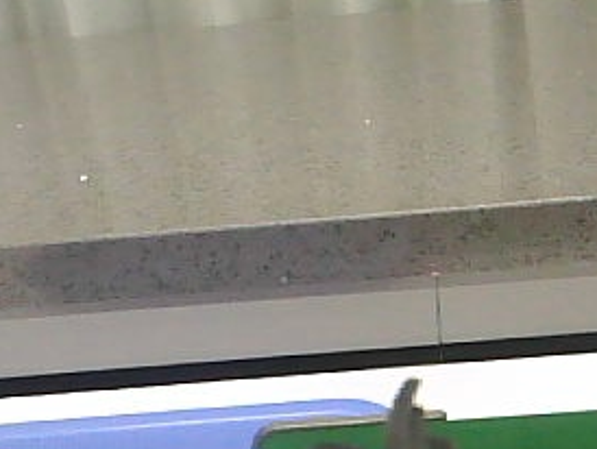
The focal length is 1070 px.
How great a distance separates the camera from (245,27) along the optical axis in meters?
1.15

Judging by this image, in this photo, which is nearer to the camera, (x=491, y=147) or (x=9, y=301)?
(x=9, y=301)

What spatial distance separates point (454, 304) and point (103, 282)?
0.650 ft

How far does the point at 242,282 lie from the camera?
23.75 inches

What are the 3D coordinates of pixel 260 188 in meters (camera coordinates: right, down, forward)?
(-0.023, -0.022, 0.648)

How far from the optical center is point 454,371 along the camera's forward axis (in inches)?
23.94

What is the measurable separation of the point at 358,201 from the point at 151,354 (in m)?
0.15

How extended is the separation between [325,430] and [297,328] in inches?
7.50

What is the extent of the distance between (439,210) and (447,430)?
18.1 centimetres

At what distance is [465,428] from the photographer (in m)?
0.42

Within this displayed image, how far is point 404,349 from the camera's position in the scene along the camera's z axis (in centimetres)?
61.9

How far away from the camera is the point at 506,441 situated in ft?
1.34

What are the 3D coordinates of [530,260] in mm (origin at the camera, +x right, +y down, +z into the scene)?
(129, 20, 585)

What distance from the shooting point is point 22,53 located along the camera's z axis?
3.722 feet

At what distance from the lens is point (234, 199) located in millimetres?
632

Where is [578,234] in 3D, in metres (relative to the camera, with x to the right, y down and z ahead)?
(0.154, 0.005, 0.577)

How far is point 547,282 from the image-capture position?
591mm

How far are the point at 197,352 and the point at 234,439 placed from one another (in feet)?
0.39

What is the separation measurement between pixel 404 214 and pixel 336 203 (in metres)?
0.05
